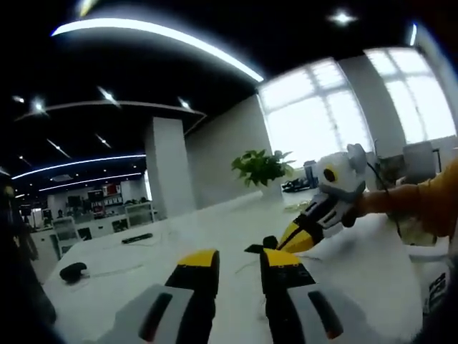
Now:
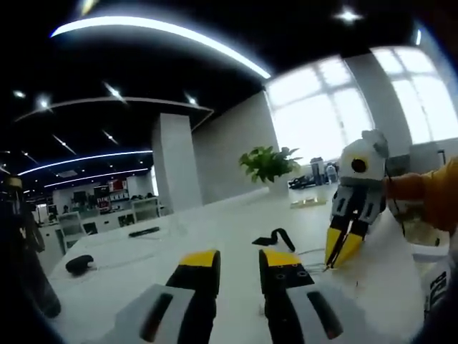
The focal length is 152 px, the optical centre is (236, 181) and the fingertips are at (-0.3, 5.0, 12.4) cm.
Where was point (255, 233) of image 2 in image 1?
[248, 239]
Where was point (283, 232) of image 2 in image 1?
[274, 239]
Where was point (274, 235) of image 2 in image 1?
[267, 241]
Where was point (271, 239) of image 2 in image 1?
[263, 246]
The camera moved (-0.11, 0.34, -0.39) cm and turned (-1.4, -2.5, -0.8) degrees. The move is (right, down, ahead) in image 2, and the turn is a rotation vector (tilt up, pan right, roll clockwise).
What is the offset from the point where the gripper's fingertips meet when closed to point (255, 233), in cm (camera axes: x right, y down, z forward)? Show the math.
In image 1: (248, 239)
Lens distortion: small
Without the rotation = (248, 239) rotated by (1.4, 2.5, 0.8) degrees = (254, 235)
Parallax in y = 235 - 233 = 2 px, too small to triangulate
Depth ≈ 36.7 cm
Right of the camera ≈ 4.7 cm
Down from the camera ≈ 13.4 cm
From the fingertips = (right, down, depth) - fingertips = (4.7, 13.4, 36.7) - (-0.3, 5.0, 12.4) = (5.0, 8.4, 24.3) cm
Between the fingers? no
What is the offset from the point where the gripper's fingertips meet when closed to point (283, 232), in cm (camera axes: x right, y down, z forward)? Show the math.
In image 1: (274, 239)
Lens distortion: small
Without the rotation = (274, 239) rotated by (1.4, 2.5, 0.8) degrees = (280, 236)
Parallax in y = 236 - 232 = 4 px, too small to triangulate
Depth ≈ 27.3 cm
Right of the camera ≈ 9.0 cm
Down from the camera ≈ 10.0 cm
From the fingertips = (right, down, depth) - fingertips = (9.0, 10.0, 27.3) - (-0.3, 5.0, 12.4) = (9.3, 5.0, 14.9) cm
Between the fingers? no
